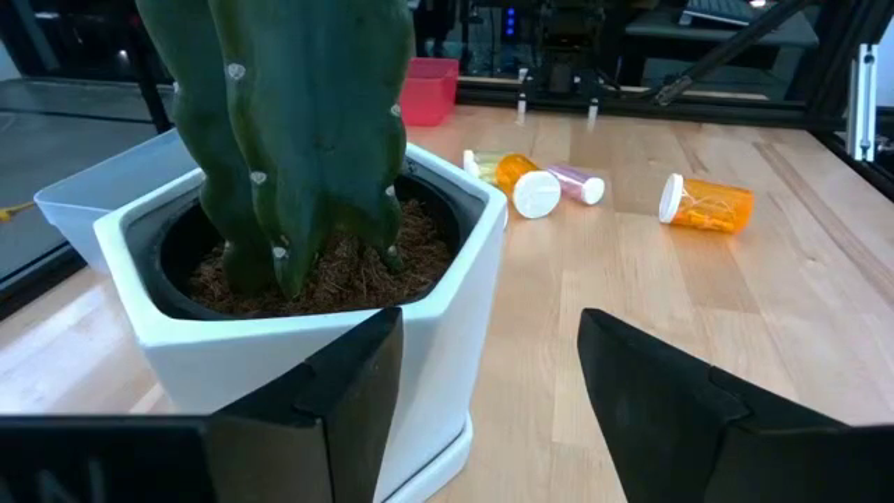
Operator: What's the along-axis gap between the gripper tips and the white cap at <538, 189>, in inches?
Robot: 12.8
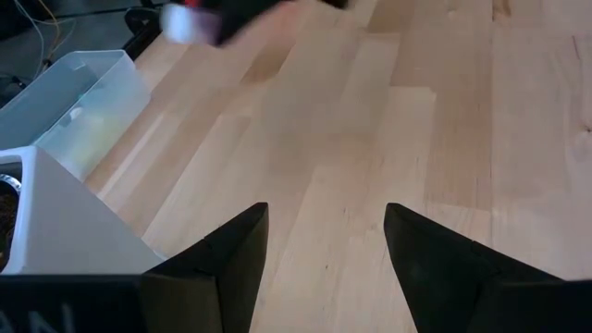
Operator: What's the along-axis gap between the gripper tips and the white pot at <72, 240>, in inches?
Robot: 1.0
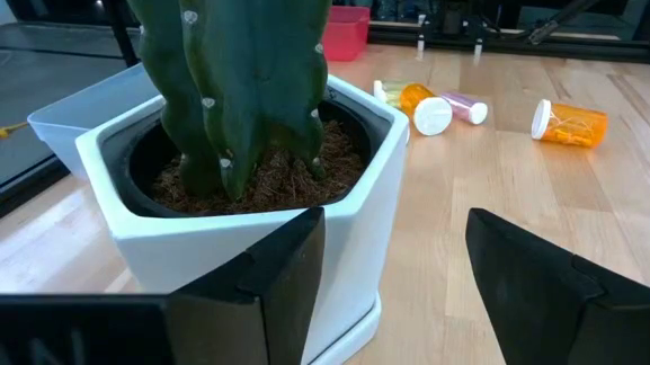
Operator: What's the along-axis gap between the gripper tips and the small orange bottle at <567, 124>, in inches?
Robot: 12.0
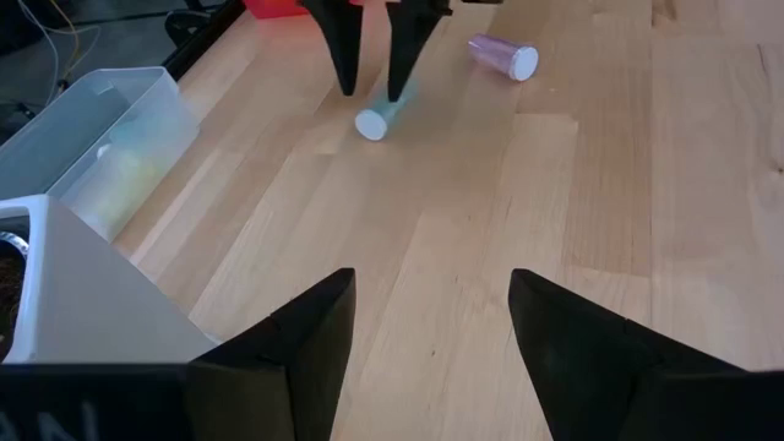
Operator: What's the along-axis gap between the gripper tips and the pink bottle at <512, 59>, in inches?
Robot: 10.5
